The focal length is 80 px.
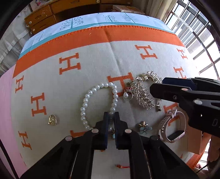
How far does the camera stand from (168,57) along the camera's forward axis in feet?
0.564

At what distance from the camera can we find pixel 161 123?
0.402 ft

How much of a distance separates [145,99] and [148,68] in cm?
6.7

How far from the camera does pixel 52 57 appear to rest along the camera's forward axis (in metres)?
0.151

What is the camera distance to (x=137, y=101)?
135 millimetres

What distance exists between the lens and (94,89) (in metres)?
0.137

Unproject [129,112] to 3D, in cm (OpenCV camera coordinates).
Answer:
(3.3, 3.1, 13.2)

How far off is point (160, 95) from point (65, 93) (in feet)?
0.476

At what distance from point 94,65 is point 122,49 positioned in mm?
72

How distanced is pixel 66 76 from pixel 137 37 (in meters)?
0.198

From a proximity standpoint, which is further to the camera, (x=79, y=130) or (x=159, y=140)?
(x=79, y=130)

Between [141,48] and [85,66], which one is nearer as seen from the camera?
[85,66]

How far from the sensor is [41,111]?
0.121 m

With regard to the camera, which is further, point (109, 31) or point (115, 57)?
point (109, 31)

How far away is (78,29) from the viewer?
179mm

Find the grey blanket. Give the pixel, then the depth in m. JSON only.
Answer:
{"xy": [96, 59], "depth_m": 0.153}

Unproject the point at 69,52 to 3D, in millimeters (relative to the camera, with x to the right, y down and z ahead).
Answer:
(-87, -89, 155)

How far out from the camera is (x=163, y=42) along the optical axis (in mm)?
187

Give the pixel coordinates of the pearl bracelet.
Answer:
[99, 102]
